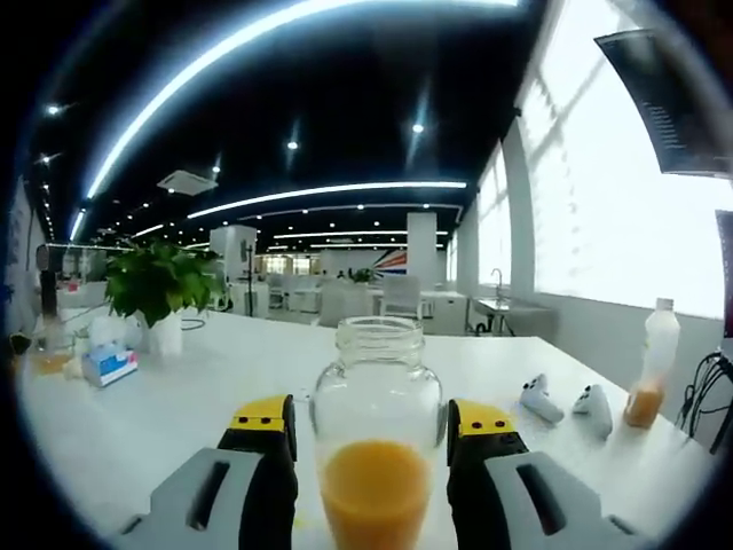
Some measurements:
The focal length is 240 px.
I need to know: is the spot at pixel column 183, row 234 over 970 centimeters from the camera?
nope
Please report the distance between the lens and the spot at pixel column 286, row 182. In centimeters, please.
390.7 centimeters from the camera.
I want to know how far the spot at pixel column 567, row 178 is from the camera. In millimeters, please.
Looks like 1083 millimeters.
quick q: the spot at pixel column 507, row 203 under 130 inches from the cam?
yep
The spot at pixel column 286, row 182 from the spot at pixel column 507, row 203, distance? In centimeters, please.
That's roughly 359.2 centimeters.
